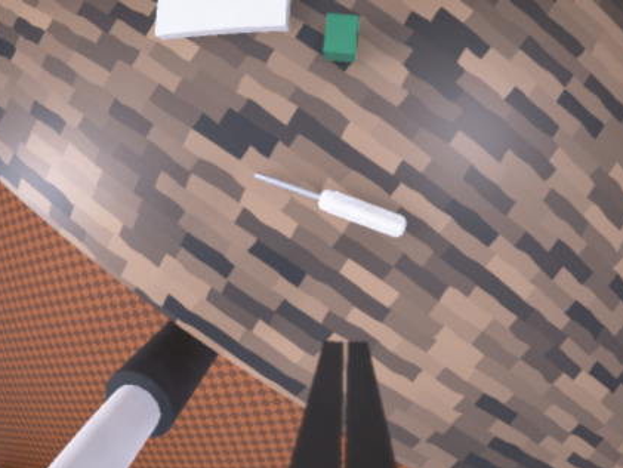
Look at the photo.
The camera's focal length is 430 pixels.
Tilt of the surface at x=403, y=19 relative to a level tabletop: 0 degrees
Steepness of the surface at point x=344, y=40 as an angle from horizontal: 0 degrees
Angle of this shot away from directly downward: 12 degrees
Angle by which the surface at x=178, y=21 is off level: 0 degrees
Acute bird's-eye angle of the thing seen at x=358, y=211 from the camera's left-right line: 19 degrees
